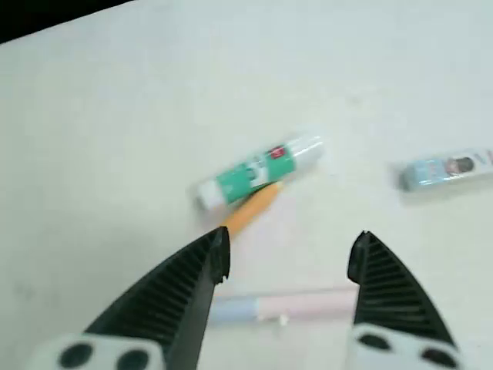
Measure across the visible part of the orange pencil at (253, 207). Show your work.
Real span ≈ 1.3 cm
Opposite edges: (247, 200), (259, 214)
Span in the image = √((259 - 247)² + (214 - 200)²) = 18 px
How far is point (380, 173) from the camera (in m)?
0.241
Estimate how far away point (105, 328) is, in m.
0.082
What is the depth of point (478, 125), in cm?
25.0
